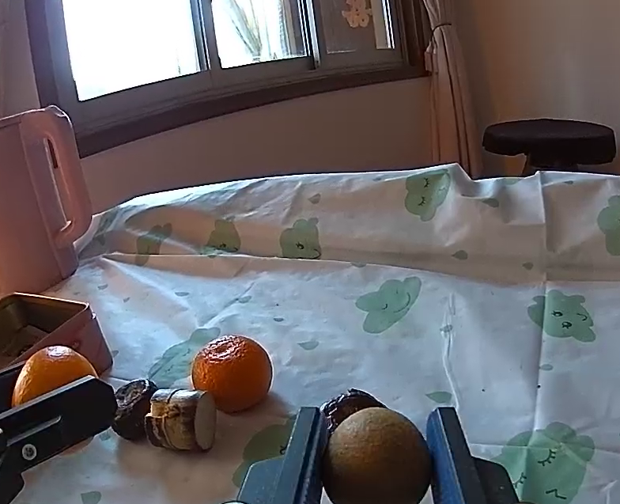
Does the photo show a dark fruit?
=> Yes.
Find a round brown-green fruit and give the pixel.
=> (375, 466)
